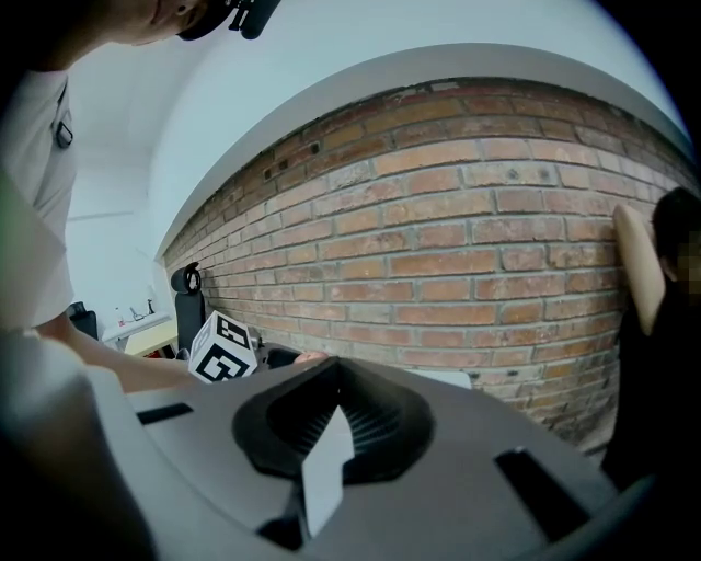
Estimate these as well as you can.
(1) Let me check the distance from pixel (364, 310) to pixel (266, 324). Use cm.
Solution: About 41.9 cm apart.
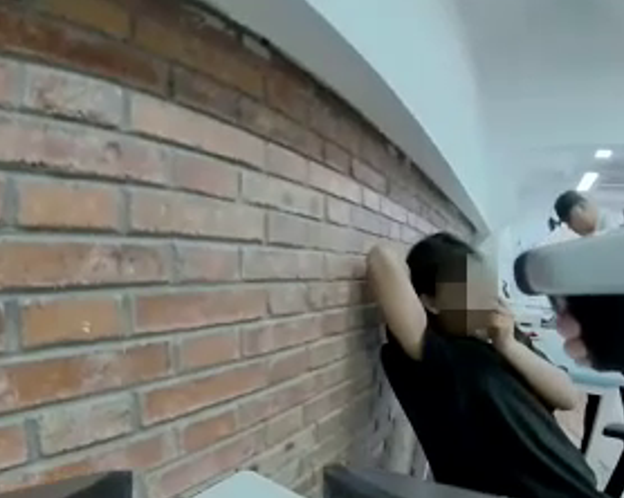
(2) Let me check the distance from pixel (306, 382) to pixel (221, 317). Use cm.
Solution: About 26.6 cm apart.
